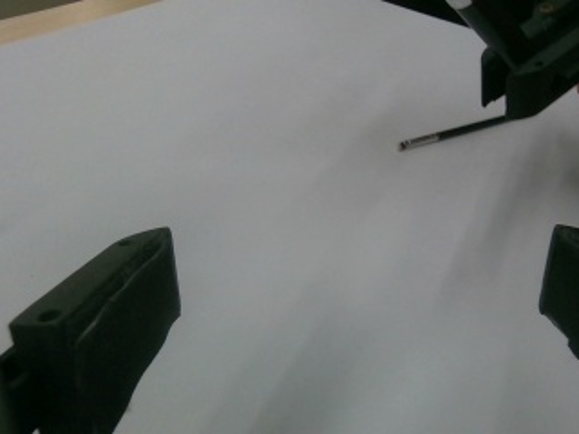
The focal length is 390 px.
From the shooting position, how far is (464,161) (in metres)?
0.28

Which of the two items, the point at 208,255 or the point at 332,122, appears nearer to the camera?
the point at 208,255

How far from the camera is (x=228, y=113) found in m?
0.30

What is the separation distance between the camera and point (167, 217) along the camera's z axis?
228mm

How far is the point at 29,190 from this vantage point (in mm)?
236

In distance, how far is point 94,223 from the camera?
0.730 feet

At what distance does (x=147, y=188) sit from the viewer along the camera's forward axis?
0.797 feet

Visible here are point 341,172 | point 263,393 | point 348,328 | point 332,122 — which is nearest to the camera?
point 263,393

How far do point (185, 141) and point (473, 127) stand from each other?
0.22 meters

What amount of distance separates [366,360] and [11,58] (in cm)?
36.2

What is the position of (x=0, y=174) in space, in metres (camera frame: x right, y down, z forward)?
(-0.169, -0.025, 0.244)

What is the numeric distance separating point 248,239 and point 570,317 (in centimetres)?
16.5

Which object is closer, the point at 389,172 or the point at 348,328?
the point at 348,328

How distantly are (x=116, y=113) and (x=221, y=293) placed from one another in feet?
0.58

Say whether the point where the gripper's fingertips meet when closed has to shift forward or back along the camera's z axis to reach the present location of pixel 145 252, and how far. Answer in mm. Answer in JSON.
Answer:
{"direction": "back", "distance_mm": 29}

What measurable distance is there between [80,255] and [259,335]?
0.333 feet

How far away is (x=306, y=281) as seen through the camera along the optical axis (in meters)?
0.20

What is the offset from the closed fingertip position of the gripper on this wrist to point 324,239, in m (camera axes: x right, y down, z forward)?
(0.002, 0.005, 0.111)

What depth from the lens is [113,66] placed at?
1.115ft

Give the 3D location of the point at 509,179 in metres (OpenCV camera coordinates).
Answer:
(0.159, -0.027, 0.271)

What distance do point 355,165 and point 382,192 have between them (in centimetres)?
3.0

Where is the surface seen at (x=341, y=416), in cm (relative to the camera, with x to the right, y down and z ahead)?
(2.1, 8.2, 15.9)

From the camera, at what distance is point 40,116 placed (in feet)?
0.94

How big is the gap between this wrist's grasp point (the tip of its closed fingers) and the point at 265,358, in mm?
88

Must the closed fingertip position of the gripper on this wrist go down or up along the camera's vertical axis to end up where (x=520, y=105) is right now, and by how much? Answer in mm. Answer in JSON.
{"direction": "up", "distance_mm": 53}

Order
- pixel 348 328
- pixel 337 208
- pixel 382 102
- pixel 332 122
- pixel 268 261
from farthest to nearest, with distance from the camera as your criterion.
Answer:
1. pixel 382 102
2. pixel 332 122
3. pixel 337 208
4. pixel 268 261
5. pixel 348 328

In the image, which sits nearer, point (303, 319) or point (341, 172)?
point (303, 319)
